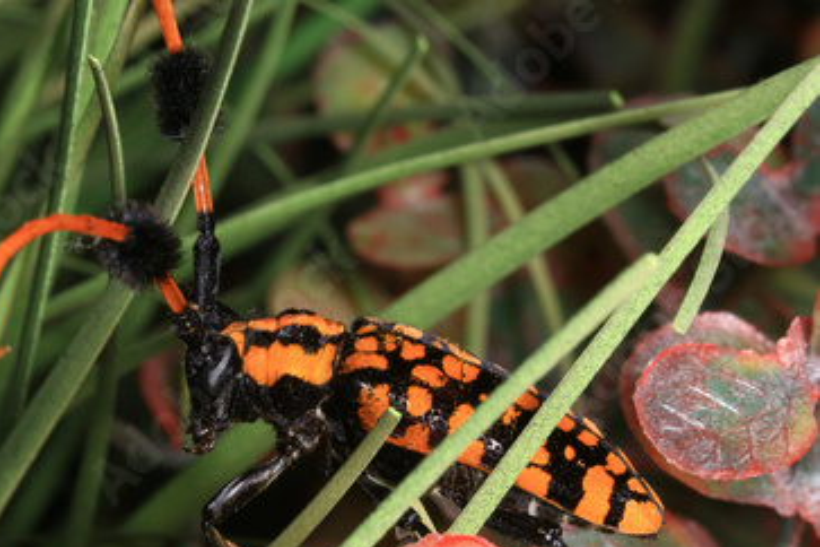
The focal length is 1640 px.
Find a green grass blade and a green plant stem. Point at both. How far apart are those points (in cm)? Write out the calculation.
Green grass blade: pixel (590, 200), depth ≈ 9.6 cm
Green plant stem: pixel (703, 267), depth ≈ 8.3 cm
Difference in the image plane ≈ 0.6 cm
Depth difference = 9.6 − 8.3 = 1.3 cm
Straight-line distance = √(difference in the image plane² + depth difference²) = √(0.6² + 1.3²) = 1.4 cm
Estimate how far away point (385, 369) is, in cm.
10.2
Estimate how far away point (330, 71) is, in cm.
14.0
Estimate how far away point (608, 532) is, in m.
0.096
